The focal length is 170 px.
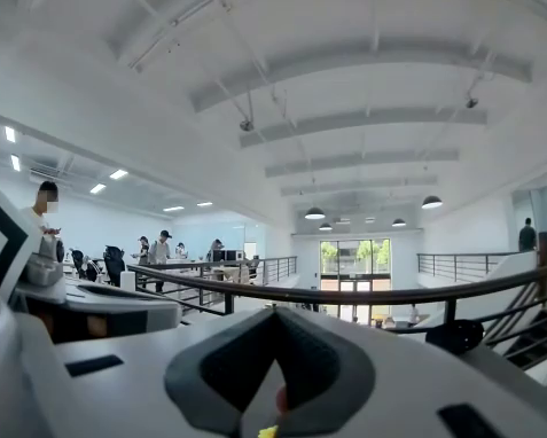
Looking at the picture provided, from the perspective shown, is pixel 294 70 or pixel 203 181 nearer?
pixel 294 70

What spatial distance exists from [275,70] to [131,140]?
214.3 centimetres

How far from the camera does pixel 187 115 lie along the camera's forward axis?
2469 mm

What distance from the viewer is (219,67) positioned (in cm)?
191.6

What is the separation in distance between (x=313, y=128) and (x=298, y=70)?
1462mm

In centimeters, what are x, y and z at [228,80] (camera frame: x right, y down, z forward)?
(-67.8, -207.8, 217.3)

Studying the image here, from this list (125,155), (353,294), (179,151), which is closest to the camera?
(353,294)

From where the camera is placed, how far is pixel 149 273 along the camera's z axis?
148.9cm

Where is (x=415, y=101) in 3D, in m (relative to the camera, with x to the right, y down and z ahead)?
(2.706, -2.261, 2.374)

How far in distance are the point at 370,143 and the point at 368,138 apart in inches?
9.92

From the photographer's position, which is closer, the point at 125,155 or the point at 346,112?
the point at 125,155

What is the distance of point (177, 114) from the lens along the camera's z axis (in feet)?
7.480

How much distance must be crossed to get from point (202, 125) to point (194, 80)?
2.741 feet

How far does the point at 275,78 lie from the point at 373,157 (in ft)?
11.242

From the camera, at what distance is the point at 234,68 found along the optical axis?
197.2 cm

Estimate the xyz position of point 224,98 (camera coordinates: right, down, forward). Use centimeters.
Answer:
(-77.4, -188.8, 234.5)

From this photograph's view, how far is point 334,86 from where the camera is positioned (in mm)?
2394

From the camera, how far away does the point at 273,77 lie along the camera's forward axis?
2081 millimetres

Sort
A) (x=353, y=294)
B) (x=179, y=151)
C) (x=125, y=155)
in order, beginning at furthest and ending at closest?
(x=179, y=151) > (x=125, y=155) > (x=353, y=294)

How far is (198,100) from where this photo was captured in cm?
248.2

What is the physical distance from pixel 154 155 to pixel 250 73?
1.777 meters

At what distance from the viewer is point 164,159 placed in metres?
2.162
